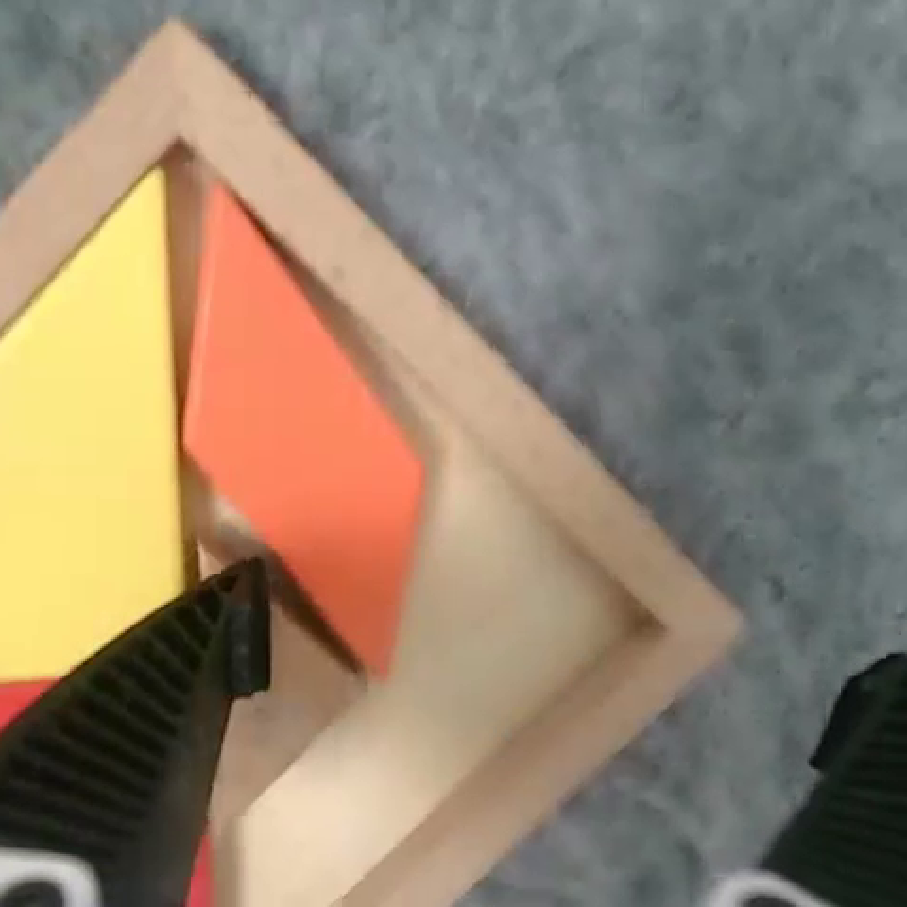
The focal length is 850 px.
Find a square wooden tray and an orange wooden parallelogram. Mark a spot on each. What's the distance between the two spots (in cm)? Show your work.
Square wooden tray: at (539, 454), depth ~ 12.3 cm
Orange wooden parallelogram: at (303, 435), depth ~ 12.0 cm
Gap across the image ~ 3.4 cm
Depth gap = 12.3 - 12.0 = 0.3 cm
Total distance = sqrt(gap across the image**2 + depth gap**2) = sqrt(3.4**2 + 0.3**2) = 3.4 cm
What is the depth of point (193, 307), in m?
0.12
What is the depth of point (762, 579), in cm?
14.2
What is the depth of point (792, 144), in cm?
12.5
